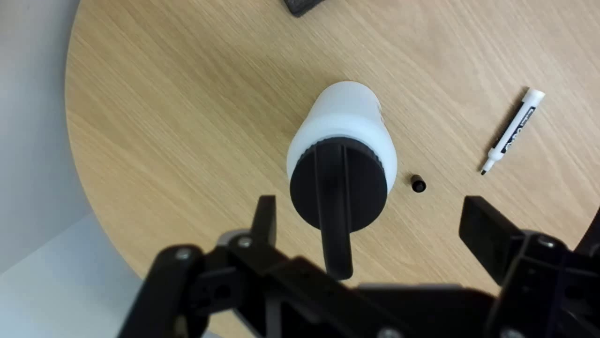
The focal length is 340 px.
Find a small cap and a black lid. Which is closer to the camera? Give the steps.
Small cap: pixel (417, 183), depth ≈ 45.8 cm
Black lid: pixel (338, 184), depth ≈ 20.4 cm
Depths: 20.4 < 45.8
Closer: black lid
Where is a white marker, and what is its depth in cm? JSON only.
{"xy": [534, 95], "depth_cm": 40.6}
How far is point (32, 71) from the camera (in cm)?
49.1
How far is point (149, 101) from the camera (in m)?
0.496
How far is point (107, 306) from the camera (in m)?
0.866
